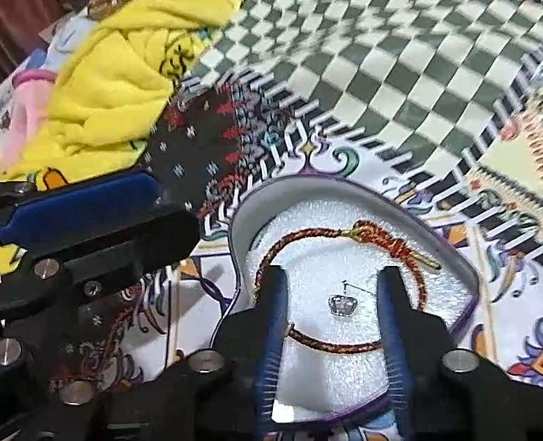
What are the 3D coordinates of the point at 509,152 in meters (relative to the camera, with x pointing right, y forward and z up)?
(0.110, 0.175, 0.030)

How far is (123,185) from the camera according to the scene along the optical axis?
14.1 centimetres

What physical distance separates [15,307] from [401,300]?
92mm

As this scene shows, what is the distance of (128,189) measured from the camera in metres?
0.143

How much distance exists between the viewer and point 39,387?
7.7 centimetres

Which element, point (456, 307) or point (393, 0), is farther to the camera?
point (393, 0)

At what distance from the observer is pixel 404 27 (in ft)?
0.699

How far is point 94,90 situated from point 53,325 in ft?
1.254

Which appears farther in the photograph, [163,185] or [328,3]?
[328,3]

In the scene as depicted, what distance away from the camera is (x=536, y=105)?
0.173 meters

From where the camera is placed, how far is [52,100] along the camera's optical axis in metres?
0.449

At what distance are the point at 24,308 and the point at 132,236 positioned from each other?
0.040 metres

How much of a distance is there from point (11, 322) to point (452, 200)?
0.176 m

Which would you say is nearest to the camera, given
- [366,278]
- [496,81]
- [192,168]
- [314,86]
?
[366,278]

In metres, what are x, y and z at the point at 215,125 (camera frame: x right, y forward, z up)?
(-0.033, 0.242, 0.054)

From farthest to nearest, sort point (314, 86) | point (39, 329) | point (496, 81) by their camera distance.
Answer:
point (314, 86) > point (496, 81) > point (39, 329)

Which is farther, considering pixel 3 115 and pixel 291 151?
pixel 3 115

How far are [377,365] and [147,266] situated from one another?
8.5 cm

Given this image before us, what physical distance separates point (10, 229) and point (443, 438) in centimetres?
13.5

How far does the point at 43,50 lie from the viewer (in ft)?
2.874

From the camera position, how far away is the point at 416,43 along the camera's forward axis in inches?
7.91

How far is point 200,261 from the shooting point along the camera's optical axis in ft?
0.699

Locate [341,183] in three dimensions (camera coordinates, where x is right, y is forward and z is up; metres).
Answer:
(0.028, 0.170, 0.015)
